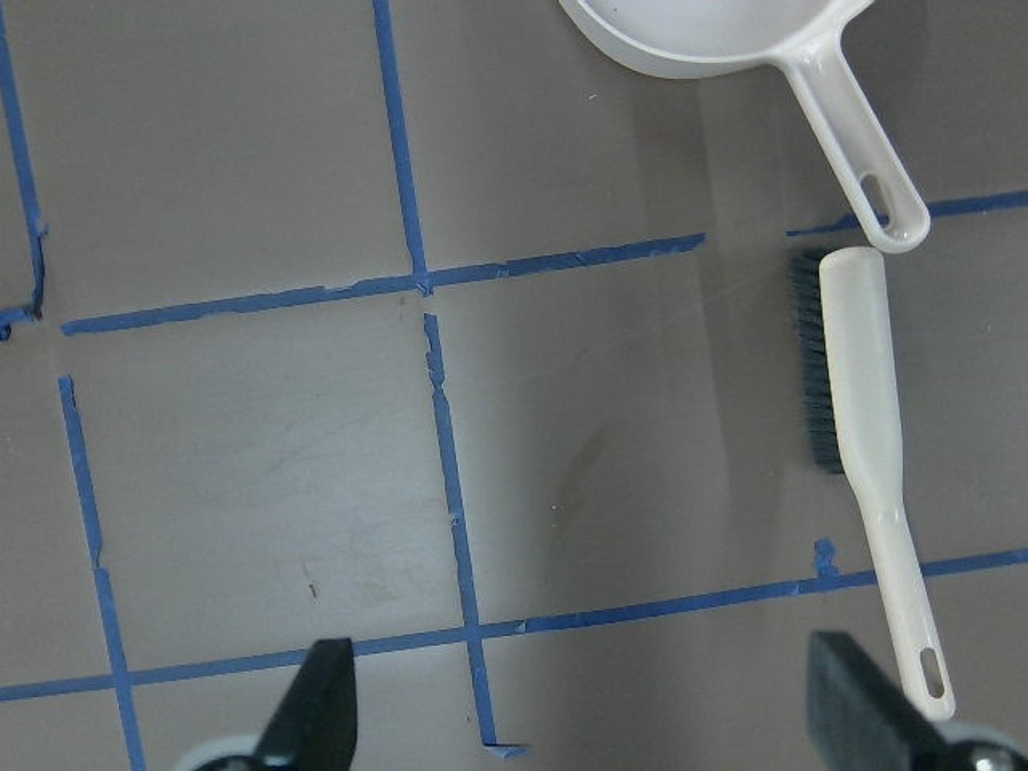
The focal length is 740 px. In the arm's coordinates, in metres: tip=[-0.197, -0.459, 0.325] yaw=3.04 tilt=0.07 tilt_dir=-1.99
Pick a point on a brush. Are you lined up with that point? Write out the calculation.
Brush: pixel (868, 450)
Going straight down, the gripper lands at: (531, 450)
Gap right in the picture ≈ 0.198 m
Gap up in the picture ≈ 0.002 m
Picture right, in the arm's axes = (cos(yaw), sin(yaw)) = (cos(3.04), sin(3.04)) = (-0.995, 0.101)
Picture up, in the arm's axes = (-sin(yaw), cos(yaw)) = (-0.101, -0.995)
Move = gap right * picture right + gap up * picture up = 0.198 * (-0.995, 0.101) + 0.002 * (-0.101, -0.995) = (-0.197, 0.018) m
Goal = tip + move = (-0.197, -0.459) + (-0.197, 0.018) = (-0.394, -0.441) m
Distance to move = sqrt((-0.197)^2 + 0.018^2) = 0.198 m
Lined up (within 0.02 m)? 0.198 >= 0.02, so no
